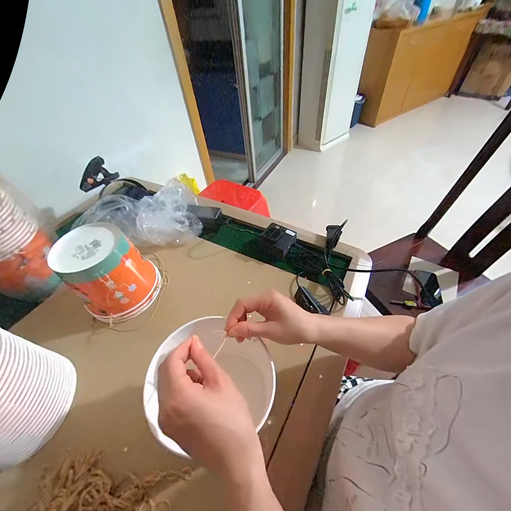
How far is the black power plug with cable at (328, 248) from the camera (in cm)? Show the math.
Opposite edges: (333, 224), (340, 304)
Physical span ≈ 18.2 cm
Span in the image = √((340 - 333)² + (304 - 224)²) = 80 px
Focal length ≈ 240 px
Distance from the camera = focal length × physical span / span in the image = 240 × 18.2 / 80 = 54.6 cm
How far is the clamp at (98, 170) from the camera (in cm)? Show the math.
Opposite edges: (104, 161), (79, 189)
Physical span ≈ 10.7 cm
Span in the image = √((104 - 79)² + (189 - 161)²) = 38 px
Distance from the camera = focal length × physical span / span in the image = 240 × 10.7 / 38 = 67.6 cm
